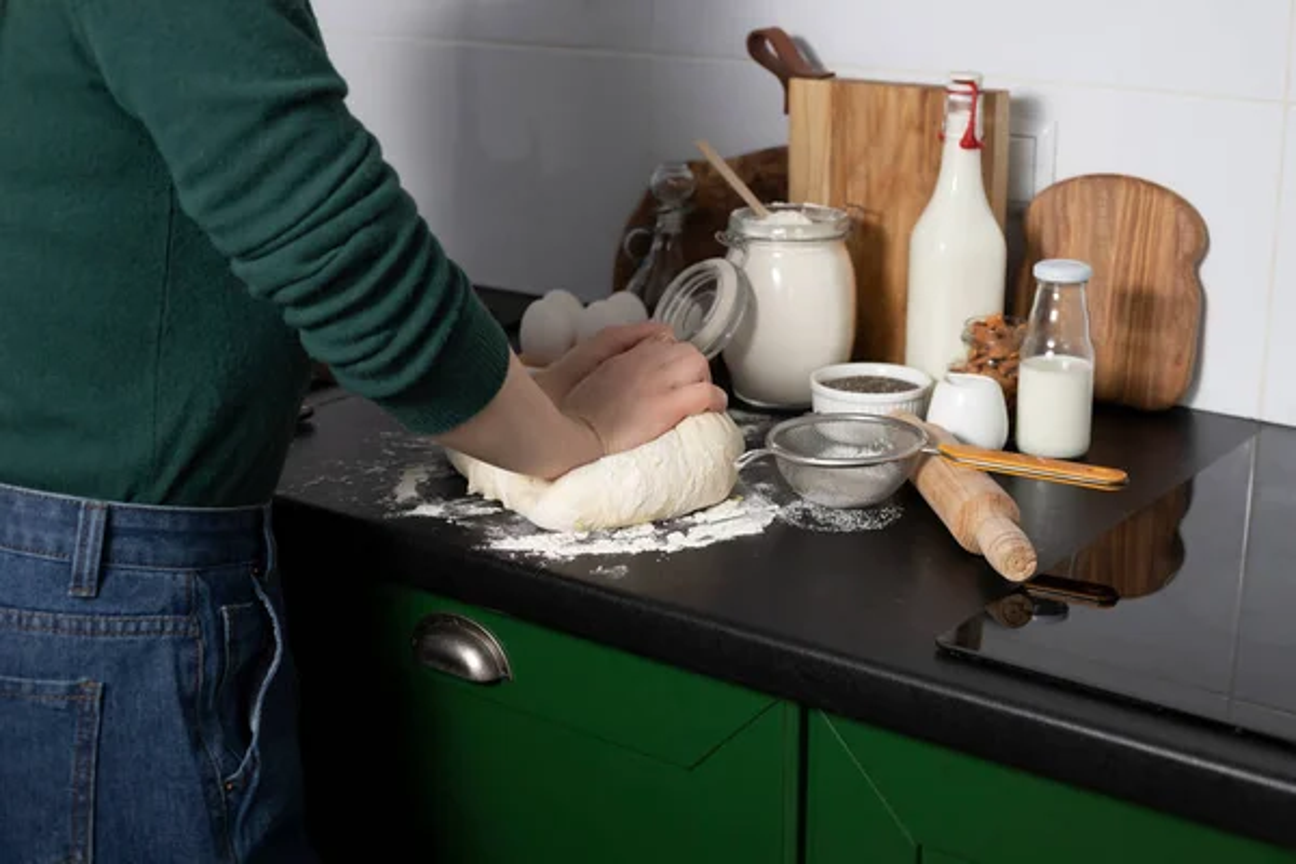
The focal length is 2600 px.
Input: Measure the glass bottle with milk seen at column 953, row 243 for me, longest side.
Output: close to 0.26m
Input: Give me the width of the wooden rolling pin, please.
Output: I'd put it at 0.05m.
Input: How wide is the glass bottle with milk seen at column 953, row 243 from the gripper's point of view?
Output: About 0.08m, judging by the image.
Input: Quick one: the small glass jar seen at column 791, row 301 or the small white bowl seen at column 869, row 400, which is bigger?
Output: The small glass jar is the bigger object.
Input: Before I go further, how long is the metal sieve?
Output: around 0.30m
